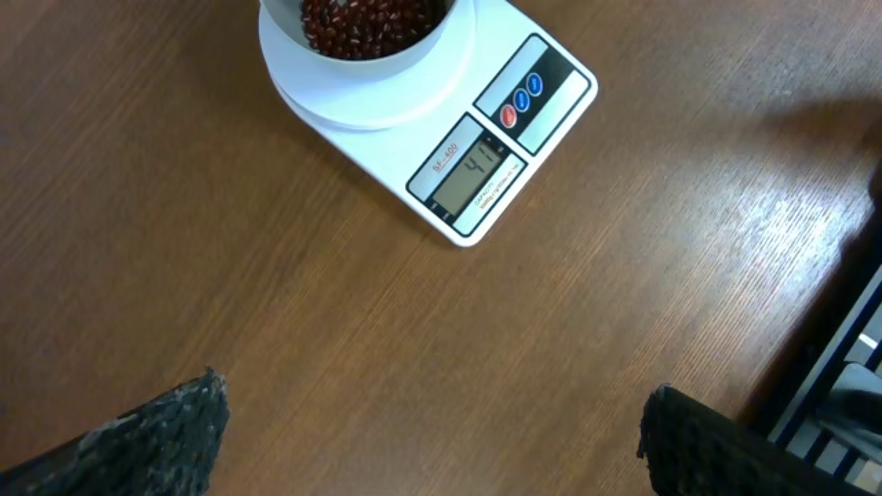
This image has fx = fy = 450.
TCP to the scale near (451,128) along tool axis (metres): 0.238
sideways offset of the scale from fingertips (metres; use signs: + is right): +0.006
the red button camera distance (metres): 0.307
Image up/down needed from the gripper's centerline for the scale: up
